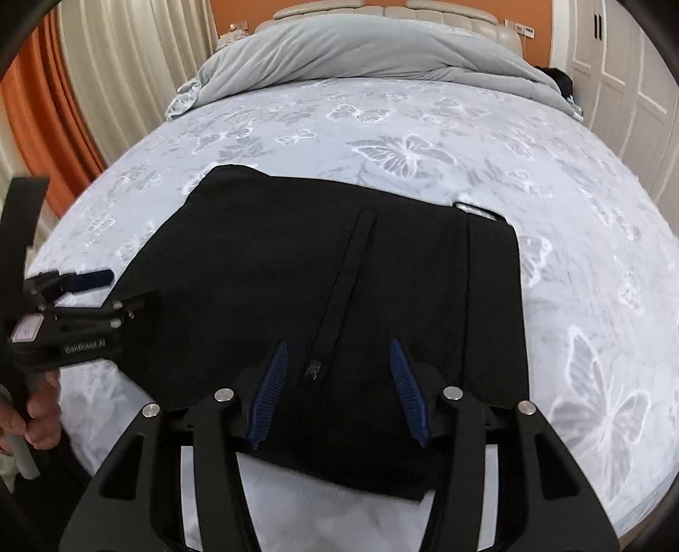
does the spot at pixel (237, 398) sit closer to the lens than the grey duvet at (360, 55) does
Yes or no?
yes
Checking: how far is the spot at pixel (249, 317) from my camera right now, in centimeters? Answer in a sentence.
The spot at pixel (249, 317) is at a depth of 15.5 cm.
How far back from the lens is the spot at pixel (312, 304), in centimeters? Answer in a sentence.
The camera sees the spot at pixel (312, 304) at a depth of 15.6 cm.
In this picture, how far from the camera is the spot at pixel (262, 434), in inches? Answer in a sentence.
Looking through the camera, the spot at pixel (262, 434) is about 2.6 in away.
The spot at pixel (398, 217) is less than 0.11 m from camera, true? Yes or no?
no
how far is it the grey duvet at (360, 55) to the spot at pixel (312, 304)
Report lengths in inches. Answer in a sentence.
A string stretched from the grey duvet at (360, 55) to the spot at pixel (312, 304) would measure 34.6 in.
